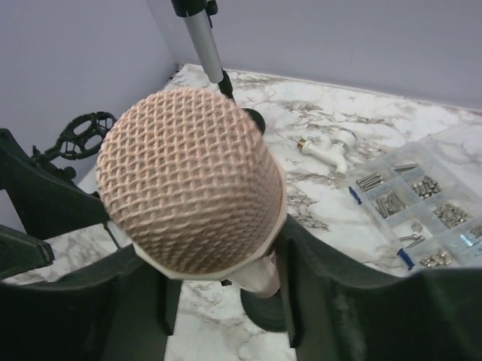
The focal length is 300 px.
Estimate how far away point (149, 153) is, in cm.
7.4
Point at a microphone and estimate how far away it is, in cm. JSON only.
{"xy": [191, 183], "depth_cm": 7.2}
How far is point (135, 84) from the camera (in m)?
0.781
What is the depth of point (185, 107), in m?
0.079
